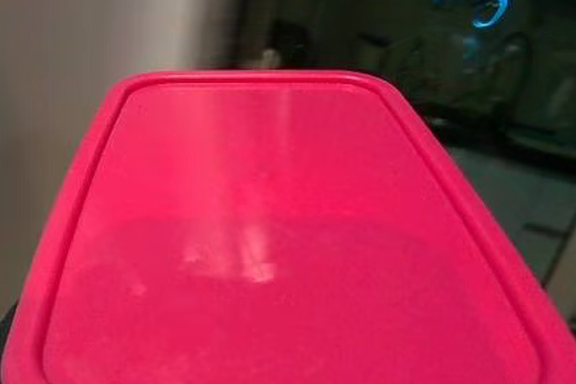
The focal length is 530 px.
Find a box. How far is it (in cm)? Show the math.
Location: (297, 282)
Opposite edges: (24, 288), (542, 288)
Apparent size = 542 − 24 = 518 px
True size ≈ 6.0 cm
Distance from the camera = focal length × true size ÷ apparent size = 530 × 6.0 ÷ 518 = 6.1 cm
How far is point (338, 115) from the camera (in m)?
0.092
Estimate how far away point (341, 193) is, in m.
0.074
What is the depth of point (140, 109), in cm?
9.5
